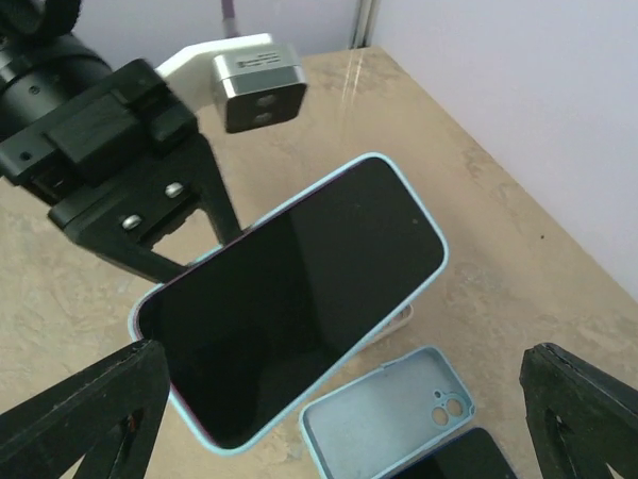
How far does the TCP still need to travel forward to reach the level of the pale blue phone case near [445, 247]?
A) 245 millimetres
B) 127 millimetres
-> B)
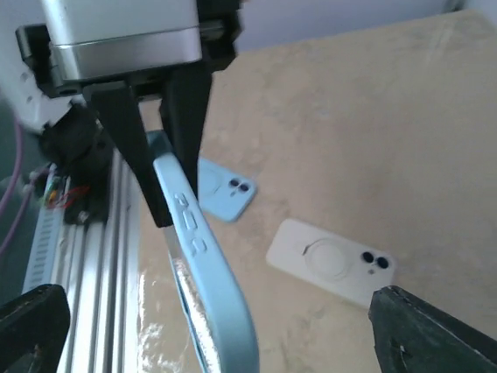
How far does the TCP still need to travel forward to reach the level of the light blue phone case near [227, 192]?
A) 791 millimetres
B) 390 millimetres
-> B)
